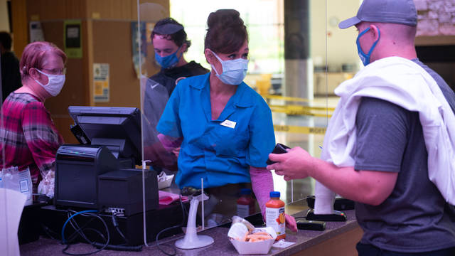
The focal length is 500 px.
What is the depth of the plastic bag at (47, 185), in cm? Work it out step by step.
Endpoints: (51, 169), (49, 198)
Real span ≈ 13.5 cm
Span in pixels = √((51 - 49)² + (198 - 169)²) = 29 px
Distance = focal length × real span / span in pixels = 500 × 13.5 / 29 = 232.8 cm
